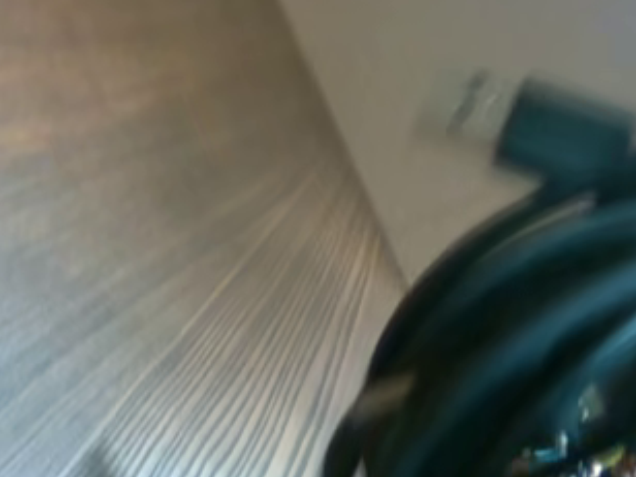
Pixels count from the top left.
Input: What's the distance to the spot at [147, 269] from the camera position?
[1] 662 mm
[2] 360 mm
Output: 2
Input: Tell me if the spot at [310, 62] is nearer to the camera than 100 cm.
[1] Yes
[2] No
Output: 1
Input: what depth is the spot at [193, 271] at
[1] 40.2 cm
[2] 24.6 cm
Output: 1
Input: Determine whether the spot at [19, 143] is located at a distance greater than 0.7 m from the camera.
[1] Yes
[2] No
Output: 2
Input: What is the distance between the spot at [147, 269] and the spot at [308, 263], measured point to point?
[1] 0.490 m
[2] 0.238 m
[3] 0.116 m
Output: 2
